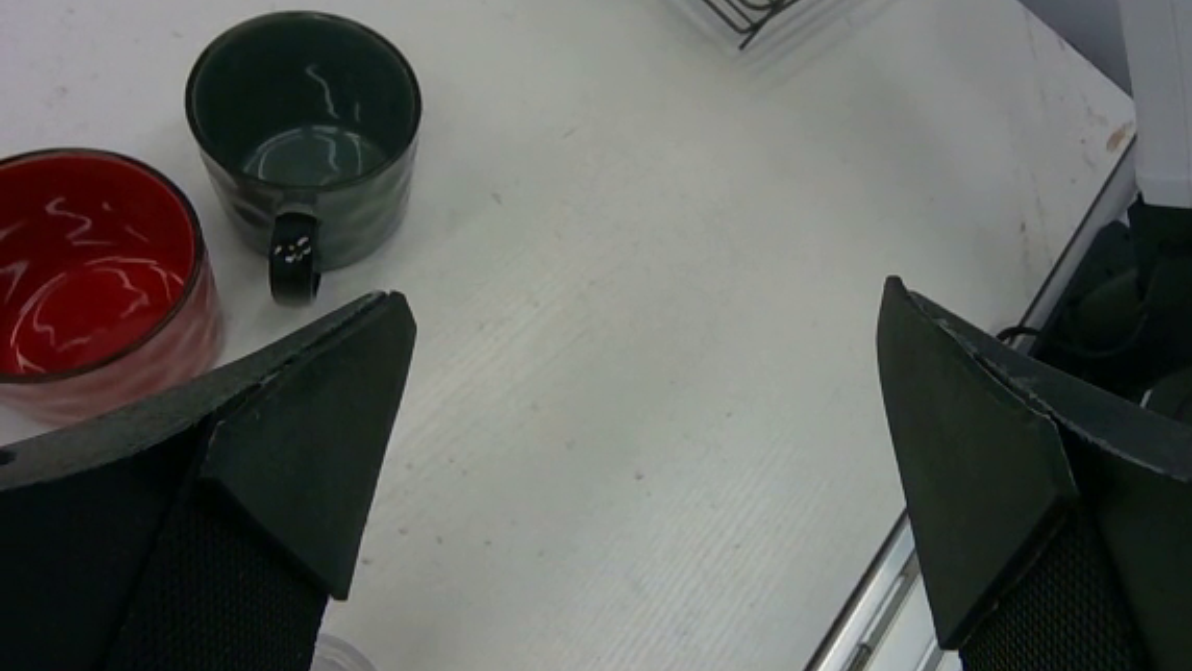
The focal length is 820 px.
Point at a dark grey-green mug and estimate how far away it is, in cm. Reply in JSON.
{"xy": [303, 105], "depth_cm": 37.9}
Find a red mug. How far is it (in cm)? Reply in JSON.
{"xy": [109, 294], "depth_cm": 33.7}
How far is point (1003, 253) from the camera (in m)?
0.534
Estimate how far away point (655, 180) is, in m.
0.471
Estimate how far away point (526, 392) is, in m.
0.391
